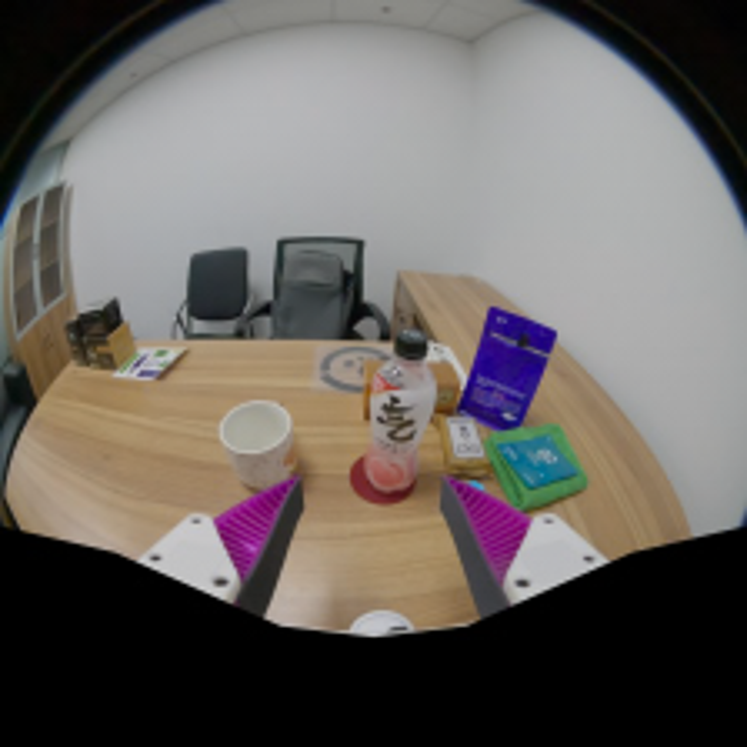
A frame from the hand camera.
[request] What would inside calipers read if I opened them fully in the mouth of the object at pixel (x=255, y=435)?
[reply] 84 mm
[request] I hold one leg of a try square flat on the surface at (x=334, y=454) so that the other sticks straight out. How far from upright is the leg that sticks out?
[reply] 0°
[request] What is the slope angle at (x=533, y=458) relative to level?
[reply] 5°
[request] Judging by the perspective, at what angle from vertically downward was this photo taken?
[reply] 56°
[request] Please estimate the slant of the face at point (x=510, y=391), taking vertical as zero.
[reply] 10°
